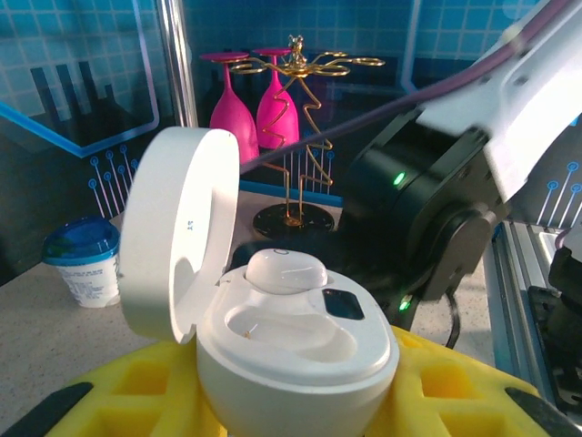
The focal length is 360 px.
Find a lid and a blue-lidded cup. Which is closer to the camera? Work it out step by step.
Lid: pixel (180, 209), depth ~ 5.1 cm
Blue-lidded cup: pixel (82, 248), depth ~ 45.4 cm
Comparison: 5.1 < 45.4
Answer: lid
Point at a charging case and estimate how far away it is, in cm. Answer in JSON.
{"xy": [297, 352], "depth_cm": 5.7}
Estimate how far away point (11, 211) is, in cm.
54.3
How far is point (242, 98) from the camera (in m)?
0.800
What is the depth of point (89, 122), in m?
0.642
